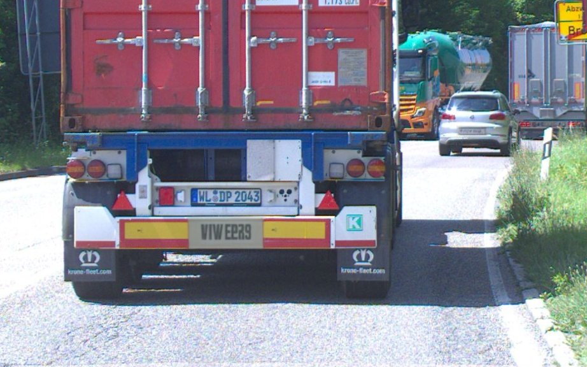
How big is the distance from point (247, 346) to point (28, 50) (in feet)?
142

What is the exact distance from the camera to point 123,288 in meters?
15.7

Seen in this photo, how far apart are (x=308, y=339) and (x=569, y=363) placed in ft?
6.05

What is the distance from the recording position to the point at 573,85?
7185 cm

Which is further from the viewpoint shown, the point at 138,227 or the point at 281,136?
the point at 281,136

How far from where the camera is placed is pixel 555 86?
72.1m

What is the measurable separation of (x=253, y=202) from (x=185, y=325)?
49.2 inches

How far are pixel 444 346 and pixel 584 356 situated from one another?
1035 millimetres

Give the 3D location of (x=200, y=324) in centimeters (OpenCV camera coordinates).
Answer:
(-63, 95, 1486)

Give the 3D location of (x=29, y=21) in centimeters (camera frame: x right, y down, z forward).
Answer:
(-678, -413, 5607)

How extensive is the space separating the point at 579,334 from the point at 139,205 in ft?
11.5

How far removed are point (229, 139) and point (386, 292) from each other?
232 inches

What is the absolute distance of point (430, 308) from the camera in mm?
15678

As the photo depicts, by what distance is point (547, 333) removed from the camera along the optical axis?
14.3 m

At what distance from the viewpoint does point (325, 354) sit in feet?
42.9

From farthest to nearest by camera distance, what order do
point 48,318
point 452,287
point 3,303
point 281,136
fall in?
point 281,136
point 452,287
point 3,303
point 48,318

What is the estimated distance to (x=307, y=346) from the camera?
13.4 m

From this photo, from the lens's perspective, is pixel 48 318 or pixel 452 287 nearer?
pixel 48 318

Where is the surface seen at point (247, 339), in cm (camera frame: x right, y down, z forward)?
(-29, 98, 1380)

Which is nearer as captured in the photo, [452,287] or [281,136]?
[452,287]

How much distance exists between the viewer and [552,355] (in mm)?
13151

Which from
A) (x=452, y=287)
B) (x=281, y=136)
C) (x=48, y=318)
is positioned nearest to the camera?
(x=48, y=318)

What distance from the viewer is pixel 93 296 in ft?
51.2
